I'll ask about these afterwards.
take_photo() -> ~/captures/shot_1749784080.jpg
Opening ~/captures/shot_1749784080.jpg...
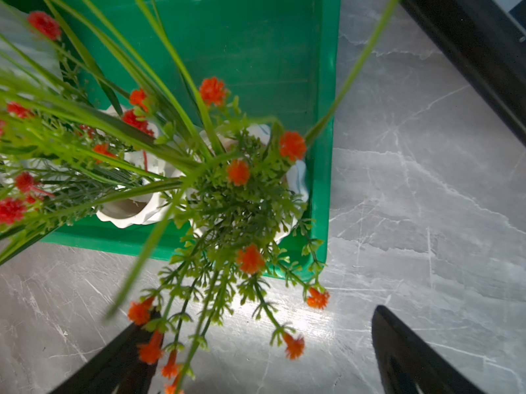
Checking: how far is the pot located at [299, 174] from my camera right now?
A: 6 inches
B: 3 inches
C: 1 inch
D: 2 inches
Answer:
A
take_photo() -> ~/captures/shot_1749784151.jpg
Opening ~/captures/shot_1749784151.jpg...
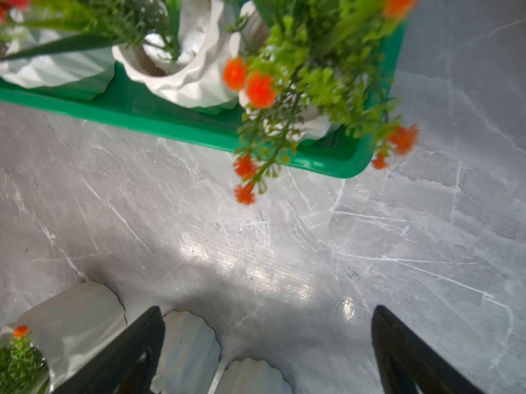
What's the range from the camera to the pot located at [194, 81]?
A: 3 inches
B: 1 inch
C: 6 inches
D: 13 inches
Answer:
C
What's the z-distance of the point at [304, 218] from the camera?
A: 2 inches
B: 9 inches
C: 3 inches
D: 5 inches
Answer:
B
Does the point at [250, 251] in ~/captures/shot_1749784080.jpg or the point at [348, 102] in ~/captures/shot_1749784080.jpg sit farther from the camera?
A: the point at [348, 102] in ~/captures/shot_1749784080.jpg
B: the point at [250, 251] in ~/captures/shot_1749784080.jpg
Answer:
A
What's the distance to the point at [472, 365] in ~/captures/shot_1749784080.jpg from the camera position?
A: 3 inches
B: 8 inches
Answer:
B
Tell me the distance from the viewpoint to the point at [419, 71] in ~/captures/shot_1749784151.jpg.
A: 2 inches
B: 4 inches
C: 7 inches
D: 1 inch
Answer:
C
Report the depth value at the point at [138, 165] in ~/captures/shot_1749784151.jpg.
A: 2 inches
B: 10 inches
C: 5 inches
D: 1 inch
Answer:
B
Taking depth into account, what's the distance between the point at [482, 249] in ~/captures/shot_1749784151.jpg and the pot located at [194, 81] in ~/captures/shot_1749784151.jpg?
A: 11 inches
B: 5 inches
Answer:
A
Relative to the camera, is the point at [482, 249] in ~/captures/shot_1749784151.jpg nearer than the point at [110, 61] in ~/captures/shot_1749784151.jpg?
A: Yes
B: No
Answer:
A
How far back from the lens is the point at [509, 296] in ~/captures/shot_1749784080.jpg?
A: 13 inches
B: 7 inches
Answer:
B
